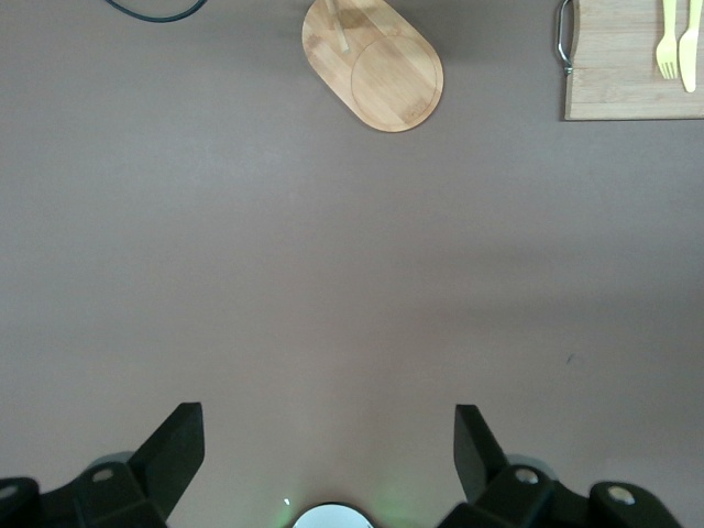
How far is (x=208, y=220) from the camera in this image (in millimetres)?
643

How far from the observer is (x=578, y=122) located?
60.7 centimetres

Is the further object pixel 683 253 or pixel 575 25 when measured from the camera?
pixel 683 253

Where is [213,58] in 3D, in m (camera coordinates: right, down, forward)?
(-0.202, -0.299, 0.604)

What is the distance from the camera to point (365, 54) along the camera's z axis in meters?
0.59

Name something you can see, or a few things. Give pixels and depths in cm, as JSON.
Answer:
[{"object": "bamboo cutting board", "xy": [633, 77], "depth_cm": 58.1}]

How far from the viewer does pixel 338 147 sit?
62.1 cm

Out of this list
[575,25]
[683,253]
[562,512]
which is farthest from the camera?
[683,253]

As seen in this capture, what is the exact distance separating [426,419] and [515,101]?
50.4 cm

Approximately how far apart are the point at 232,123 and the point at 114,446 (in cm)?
56.5

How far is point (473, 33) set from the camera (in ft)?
1.94

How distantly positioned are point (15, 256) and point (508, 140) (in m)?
0.77

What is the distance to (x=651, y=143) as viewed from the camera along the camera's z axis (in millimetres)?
610

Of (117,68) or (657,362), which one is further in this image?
(657,362)

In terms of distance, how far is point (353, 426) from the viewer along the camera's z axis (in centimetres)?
69.5

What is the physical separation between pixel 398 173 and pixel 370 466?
479 millimetres

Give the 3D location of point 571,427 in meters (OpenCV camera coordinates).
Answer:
(0.351, 0.258, 0.687)

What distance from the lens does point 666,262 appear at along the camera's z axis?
639 mm
